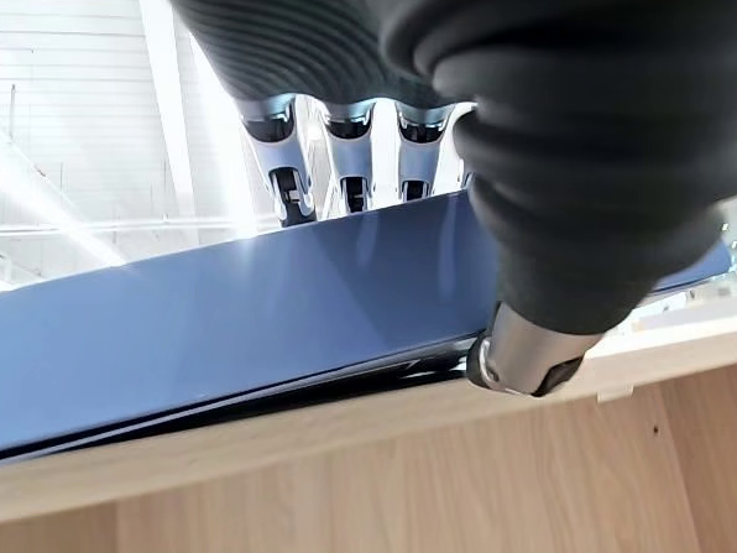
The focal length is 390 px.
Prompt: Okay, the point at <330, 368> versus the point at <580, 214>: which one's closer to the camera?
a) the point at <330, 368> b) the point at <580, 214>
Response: b)

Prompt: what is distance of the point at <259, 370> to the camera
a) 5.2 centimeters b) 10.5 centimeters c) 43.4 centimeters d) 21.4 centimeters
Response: b)

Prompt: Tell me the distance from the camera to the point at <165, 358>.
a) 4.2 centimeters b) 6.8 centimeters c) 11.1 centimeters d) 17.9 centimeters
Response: c)

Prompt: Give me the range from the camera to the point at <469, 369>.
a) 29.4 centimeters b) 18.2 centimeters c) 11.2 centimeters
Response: c)

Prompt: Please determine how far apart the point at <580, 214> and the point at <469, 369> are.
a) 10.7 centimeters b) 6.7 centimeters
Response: b)

